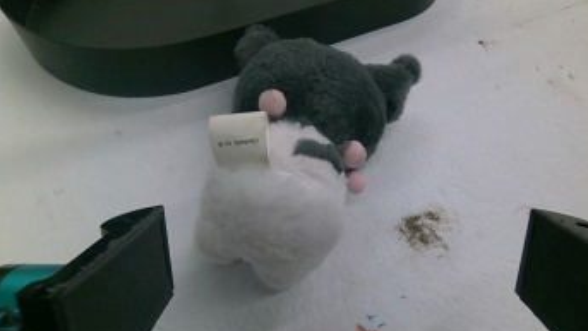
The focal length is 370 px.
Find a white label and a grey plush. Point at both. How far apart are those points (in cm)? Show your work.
White label: at (237, 129), depth ≈ 10.8 cm
Grey plush: at (345, 95), depth ≈ 13.8 cm
Offset in the image plane ≈ 3.9 cm
Depth offset = 13.8 - 10.8 = 3.0 cm
Straight-line distance = √(offset in the image plane² + depth offset²) = √(3.9² + 3.0²) = 4.9 cm
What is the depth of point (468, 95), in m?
0.217
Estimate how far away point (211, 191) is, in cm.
11.2
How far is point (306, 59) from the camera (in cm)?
13.9
